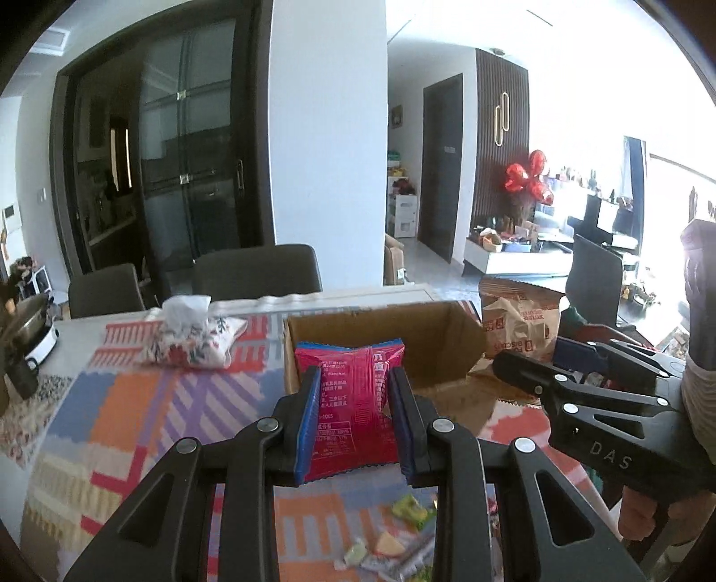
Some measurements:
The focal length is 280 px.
Which is closer: point (336, 430), point (542, 104)? Tell me briefly.
Point (336, 430), by the look of it.
What is the true 3D distance from point (542, 104) to point (545, 197)? Tell me briefly.
112.3 cm or so.
How long would a straight line from point (336, 430) to point (360, 523) be? Tell me briefly.
My estimate is 22.7 cm.
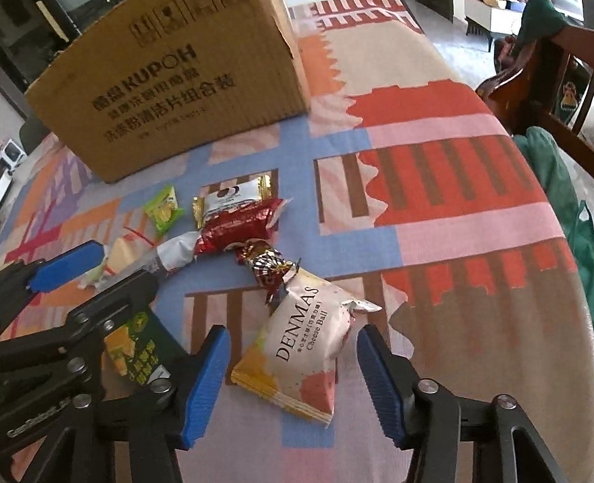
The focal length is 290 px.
Which is closer: point (132, 454), point (474, 188)? Tell me briefly.
Point (132, 454), by the look of it.
What is the true 3D distance from point (140, 101) to point (132, 454)? Tell me briefly.
22.7 cm or so.
How long would a straight line from point (415, 301) to point (474, 188) be? Tell me briefly.
My estimate is 8.1 cm.
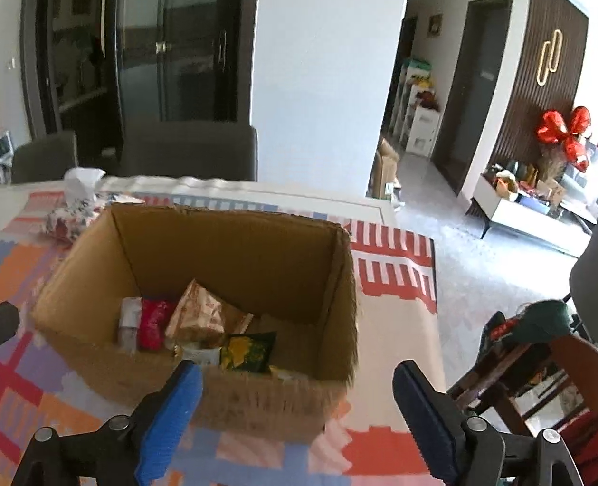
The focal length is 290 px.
Which is closer: point (121, 383), point (376, 227)? Tell me briefly.
Point (121, 383), by the look of it.
What is the true 3D distance from point (376, 227) to point (463, 215)? Tell me briefly.
210.9 cm or so.
How long would a straight line from point (215, 79) to point (121, 383) be? Tell me briefly.
My estimate is 140.9 cm.
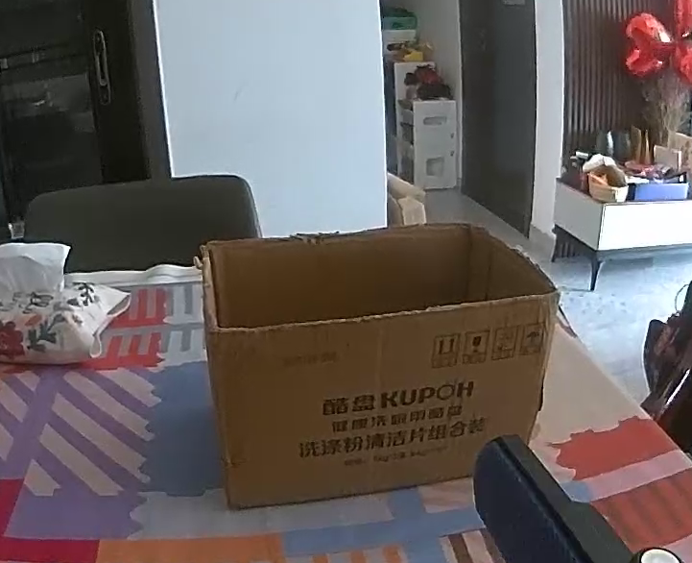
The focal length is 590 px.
Which is closer: point (601, 137), point (446, 119)? Tell me briefly.
Point (601, 137), by the look of it.
What is the true 3D distance from point (601, 137) to point (460, 16)? Tell me briefly.
138.0 cm or so.
How long would a straight line from point (446, 119) to point (260, 74) be? Tell me briefly.
My estimate is 245.4 cm.
